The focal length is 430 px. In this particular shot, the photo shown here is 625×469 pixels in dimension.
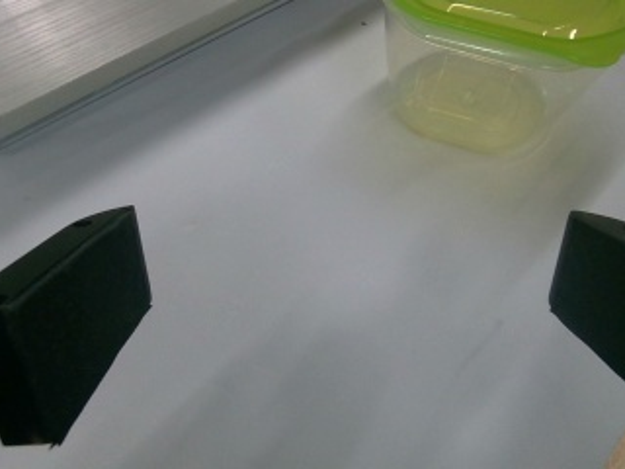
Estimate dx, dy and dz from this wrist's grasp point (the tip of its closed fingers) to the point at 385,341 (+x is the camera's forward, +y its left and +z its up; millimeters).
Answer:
(25, -12, -27)

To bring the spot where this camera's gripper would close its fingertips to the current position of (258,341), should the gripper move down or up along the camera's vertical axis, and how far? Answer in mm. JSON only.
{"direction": "down", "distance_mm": 27}

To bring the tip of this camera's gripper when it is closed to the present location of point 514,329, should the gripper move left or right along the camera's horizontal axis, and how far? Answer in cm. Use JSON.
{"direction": "right", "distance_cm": 5.6}

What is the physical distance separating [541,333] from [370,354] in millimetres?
58

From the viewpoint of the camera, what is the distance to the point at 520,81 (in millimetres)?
208

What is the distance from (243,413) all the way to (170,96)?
0.490 feet

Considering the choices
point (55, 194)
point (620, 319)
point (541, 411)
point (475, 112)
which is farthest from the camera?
point (475, 112)

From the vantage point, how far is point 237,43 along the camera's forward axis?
0.22m

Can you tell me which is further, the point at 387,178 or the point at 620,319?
the point at 387,178

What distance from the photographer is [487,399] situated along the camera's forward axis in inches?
5.02

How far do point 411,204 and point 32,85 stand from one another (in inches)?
6.73

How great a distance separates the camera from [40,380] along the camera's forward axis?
62 mm

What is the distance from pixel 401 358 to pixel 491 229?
0.06 meters

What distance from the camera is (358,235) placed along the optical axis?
0.16 m

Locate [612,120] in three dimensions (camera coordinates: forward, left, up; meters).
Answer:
(0.193, -0.139, 0.053)

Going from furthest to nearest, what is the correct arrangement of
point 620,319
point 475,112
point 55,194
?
1. point 475,112
2. point 55,194
3. point 620,319

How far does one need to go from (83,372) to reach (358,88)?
174mm

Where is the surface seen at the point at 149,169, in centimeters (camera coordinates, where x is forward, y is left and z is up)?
(17.9, 6.8, 2.8)

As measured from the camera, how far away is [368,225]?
0.534ft

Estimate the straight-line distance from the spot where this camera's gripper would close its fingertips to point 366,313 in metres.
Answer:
0.04

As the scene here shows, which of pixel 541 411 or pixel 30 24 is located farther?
pixel 30 24

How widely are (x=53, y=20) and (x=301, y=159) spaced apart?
14.9cm

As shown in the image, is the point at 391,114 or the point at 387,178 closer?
the point at 387,178

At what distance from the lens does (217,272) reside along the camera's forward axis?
0.15 m

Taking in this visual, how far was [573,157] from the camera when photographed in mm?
181

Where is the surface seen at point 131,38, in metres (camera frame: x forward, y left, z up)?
(0.204, 0.087, 0.094)

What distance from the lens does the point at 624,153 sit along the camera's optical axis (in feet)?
0.60
